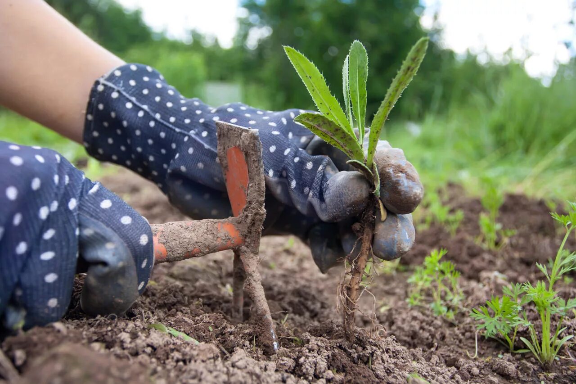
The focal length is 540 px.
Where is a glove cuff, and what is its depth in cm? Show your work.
Position in the image: (145, 124)
Opposite edges: (90, 93), (219, 169)
Size in the image = √((219 - 90)² + (169 - 93)²) = 150 px
Physical size ≈ 9.6 cm
Distance = focal length · physical size / size in the image = 540 · 9.6 / 150 = 34.6 cm
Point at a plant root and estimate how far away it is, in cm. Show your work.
Position in the image: (357, 273)
Opposite edges: (346, 340), (372, 196)
Size in the image = √((372 - 346)² + (340 - 196)²) = 146 px
Physical size ≈ 7.8 cm
Distance = focal length · physical size / size in the image = 540 · 7.8 / 146 = 28.8 cm
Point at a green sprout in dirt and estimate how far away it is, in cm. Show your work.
Position in the image: (351, 137)
Opposite edges: (351, 340), (355, 40)
Size in the image = √((355 - 351)² + (340 - 40)²) = 300 px
Physical size ≈ 15.2 cm
Distance = focal length · physical size / size in the image = 540 · 15.2 / 300 = 27.4 cm
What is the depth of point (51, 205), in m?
0.23
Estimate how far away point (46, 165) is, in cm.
23.8
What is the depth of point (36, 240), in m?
0.23
